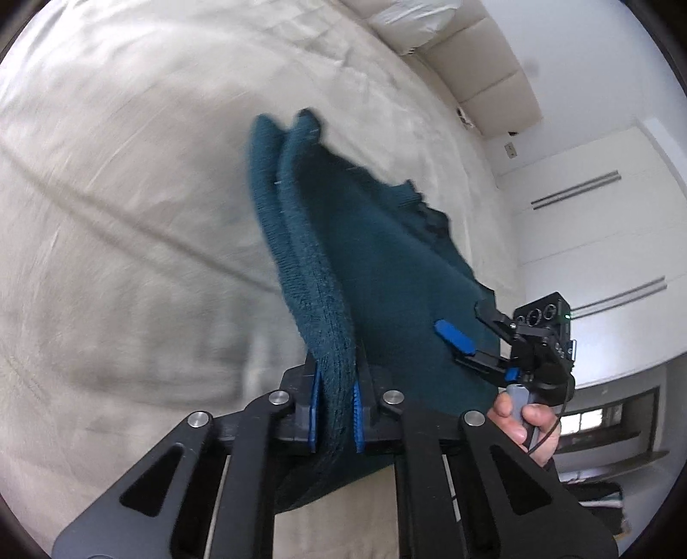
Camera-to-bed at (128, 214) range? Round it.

About 10 centimeters.

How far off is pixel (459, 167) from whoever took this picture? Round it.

Depth: 70 centimeters.

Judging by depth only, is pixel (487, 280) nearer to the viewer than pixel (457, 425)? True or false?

false

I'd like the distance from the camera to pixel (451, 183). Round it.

It's roughly 57 centimeters from the lens.

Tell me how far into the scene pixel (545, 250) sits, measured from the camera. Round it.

159 centimeters or so.

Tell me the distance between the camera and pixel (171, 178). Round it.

Its depth is about 12 centimeters.

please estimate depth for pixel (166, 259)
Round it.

12 centimeters or so.

